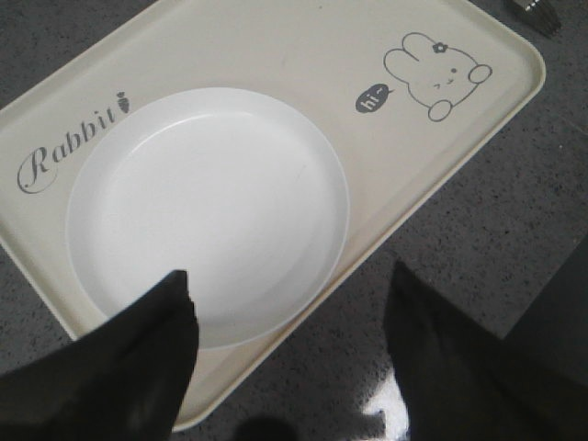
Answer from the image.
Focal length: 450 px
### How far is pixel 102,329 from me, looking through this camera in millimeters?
roughly 82 mm

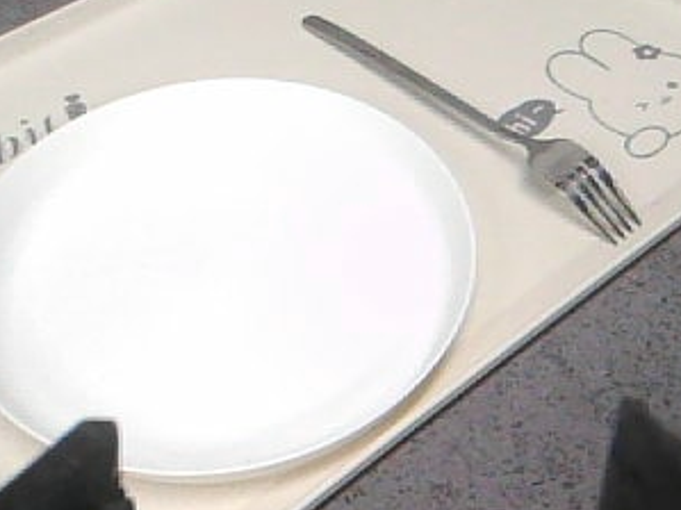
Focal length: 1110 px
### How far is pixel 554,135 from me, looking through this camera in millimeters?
roughly 455 mm

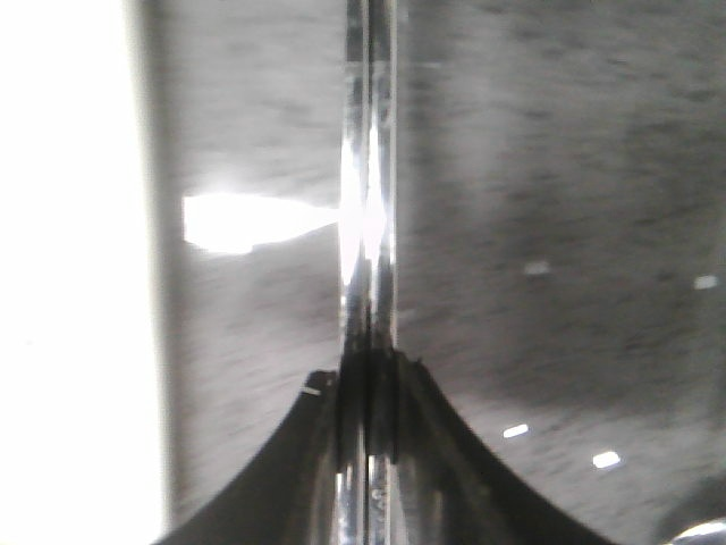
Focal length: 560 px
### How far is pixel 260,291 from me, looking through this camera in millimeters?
roughly 151 mm

